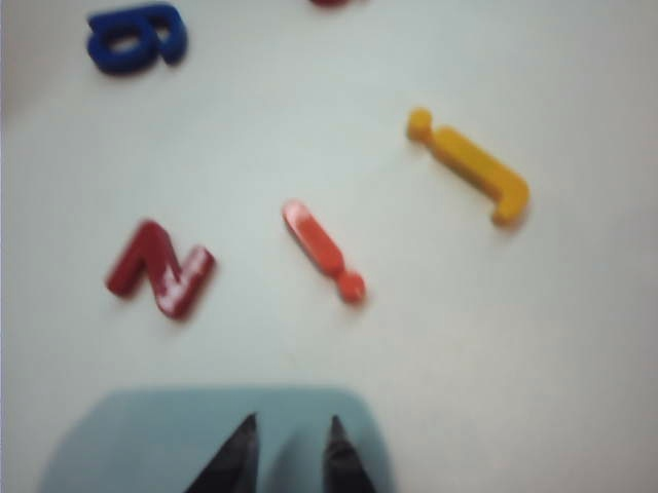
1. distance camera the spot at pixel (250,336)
122 mm
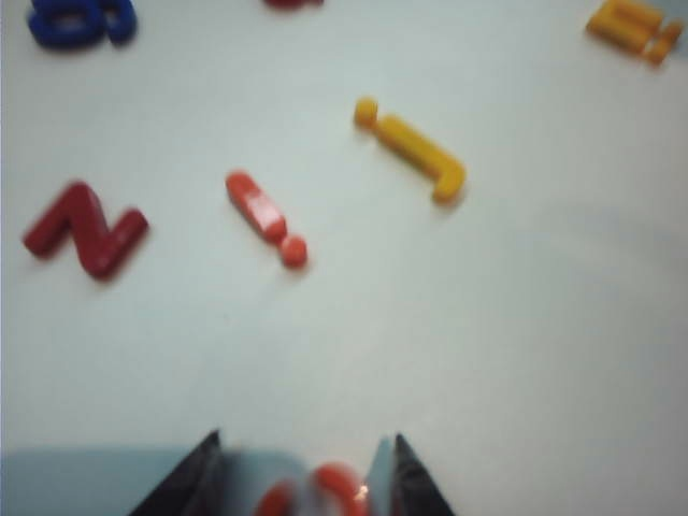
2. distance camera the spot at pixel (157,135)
143 mm
